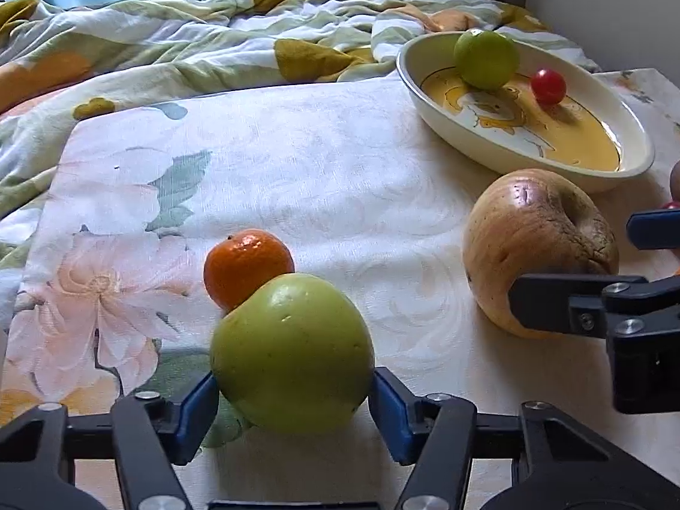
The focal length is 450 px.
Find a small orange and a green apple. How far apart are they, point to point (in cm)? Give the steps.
Small orange: at (238, 265), depth ≈ 16.7 cm
Green apple: at (292, 357), depth ≈ 12.2 cm
Gap in the image plane ≈ 3.3 cm
Depth gap = 16.7 - 12.2 = 4.5 cm
Distance = √(gap in the image plane² + depth gap²) = √(3.3² + 4.5²) = 5.6 cm
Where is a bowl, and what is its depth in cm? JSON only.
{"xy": [515, 135], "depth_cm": 26.6}
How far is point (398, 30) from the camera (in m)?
0.688
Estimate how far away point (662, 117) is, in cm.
32.1
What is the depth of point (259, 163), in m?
0.253
